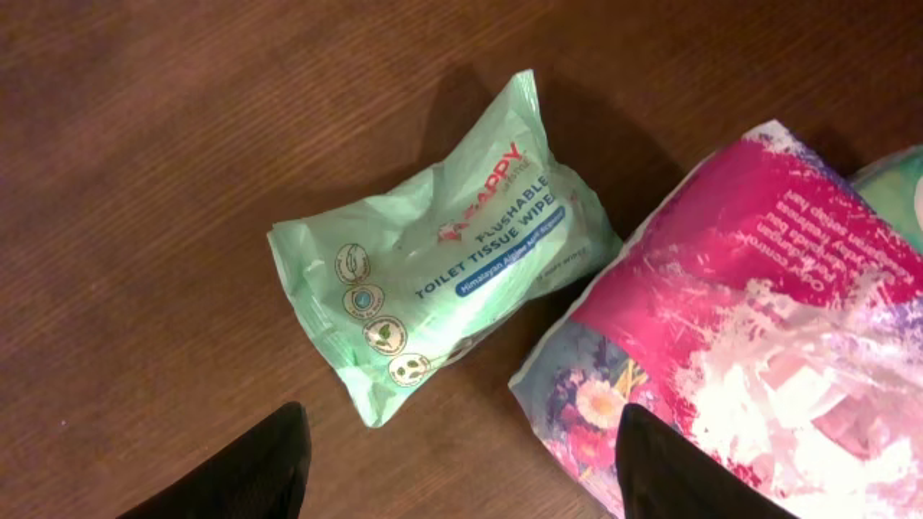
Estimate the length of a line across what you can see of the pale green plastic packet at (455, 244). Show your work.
Physical size ~ 11.3 cm
Edge pixels: (310, 335), (573, 172)
Size in pixels = sqrt((573 - 310)**2 + (335 - 172)**2) = 309 px
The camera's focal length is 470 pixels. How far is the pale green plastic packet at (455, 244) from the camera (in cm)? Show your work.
Depth = focal length * physical size / size in pixels = 470 * 11.3 / 309 = 17.2 cm
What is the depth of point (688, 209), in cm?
14.2
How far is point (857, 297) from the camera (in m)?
0.122
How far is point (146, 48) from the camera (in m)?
0.201
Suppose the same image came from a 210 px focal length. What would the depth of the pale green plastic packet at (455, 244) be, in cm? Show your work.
Depth = focal length * physical size / size in pixels = 210 * 11.3 / 309 = 7.7 cm
